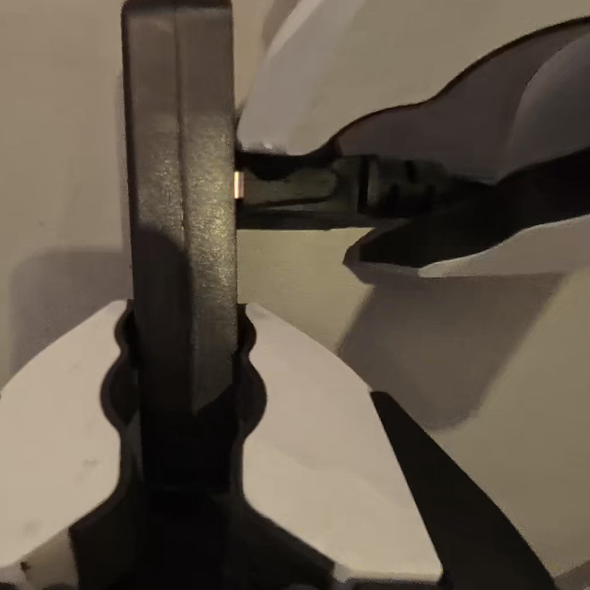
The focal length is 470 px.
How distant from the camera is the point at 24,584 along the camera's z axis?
53 millimetres

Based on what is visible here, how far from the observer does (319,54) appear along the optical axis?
8.3 centimetres

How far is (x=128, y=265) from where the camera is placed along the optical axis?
0.139 metres

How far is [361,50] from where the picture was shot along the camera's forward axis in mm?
80

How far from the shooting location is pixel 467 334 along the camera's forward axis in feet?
0.528

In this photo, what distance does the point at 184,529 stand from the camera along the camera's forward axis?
0.119 meters

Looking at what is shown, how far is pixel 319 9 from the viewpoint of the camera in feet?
0.262

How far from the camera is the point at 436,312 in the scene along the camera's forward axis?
0.159m
